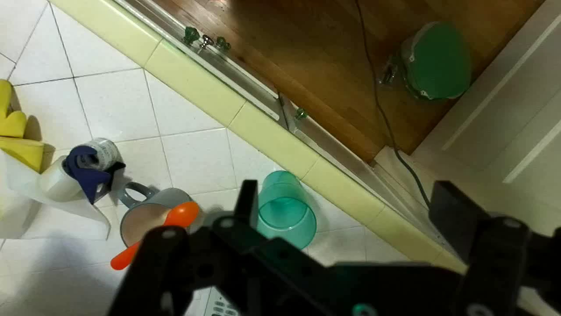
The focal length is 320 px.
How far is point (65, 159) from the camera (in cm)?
49.8
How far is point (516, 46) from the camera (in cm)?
130.4
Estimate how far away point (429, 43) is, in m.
1.20
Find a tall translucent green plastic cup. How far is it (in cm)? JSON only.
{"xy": [287, 212], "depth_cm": 51.4}
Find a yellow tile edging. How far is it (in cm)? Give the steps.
Location: (274, 140)
Edges: (250, 144), (270, 117)
Apparent span = sqrt((270 - 250)^2 + (144 - 117)^2) = 34 px
Actual span: about 5.6 cm
Distance = focal length * actual span / apparent span = 320 * 5.6 / 34 = 52.7 cm
